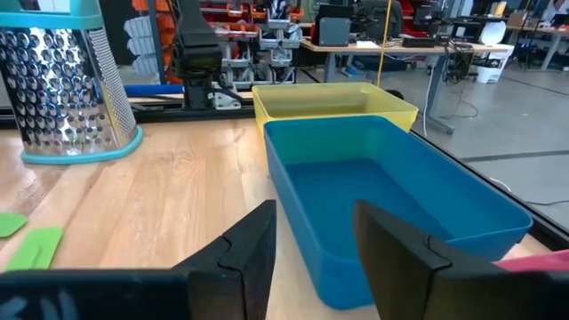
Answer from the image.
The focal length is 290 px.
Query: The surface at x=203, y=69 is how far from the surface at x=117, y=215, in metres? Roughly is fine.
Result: Estimated: 0.32 metres.
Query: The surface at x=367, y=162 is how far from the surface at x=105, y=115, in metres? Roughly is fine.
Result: Estimated: 0.39 metres.
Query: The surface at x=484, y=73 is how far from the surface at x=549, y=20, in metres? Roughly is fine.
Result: Estimated: 1.82 metres.
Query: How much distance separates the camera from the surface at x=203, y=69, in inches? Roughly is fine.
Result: 21 inches, roughly.
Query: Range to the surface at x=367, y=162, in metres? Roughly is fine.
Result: Around 0.44 metres.
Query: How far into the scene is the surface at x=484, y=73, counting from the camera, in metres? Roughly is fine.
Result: The surface at x=484, y=73 sits about 4.26 metres away.
